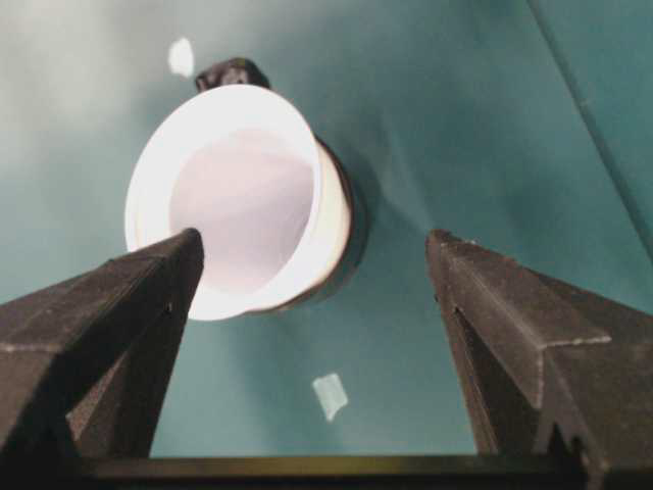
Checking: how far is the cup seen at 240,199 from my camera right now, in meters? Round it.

In camera coordinates, the cup seen at 240,199 has a depth of 0.27m.

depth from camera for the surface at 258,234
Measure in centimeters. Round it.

Measured from the camera, the surface at 258,234 is 28cm away.

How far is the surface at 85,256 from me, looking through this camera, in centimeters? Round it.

The distance between the lens and the surface at 85,256 is 33cm.

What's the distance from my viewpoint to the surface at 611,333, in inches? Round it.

Looking through the camera, the surface at 611,333 is about 3in away.

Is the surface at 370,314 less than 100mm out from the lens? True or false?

false

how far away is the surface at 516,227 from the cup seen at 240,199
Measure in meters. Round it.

The estimated distance from the surface at 516,227 to the cup seen at 240,199 is 0.12m.

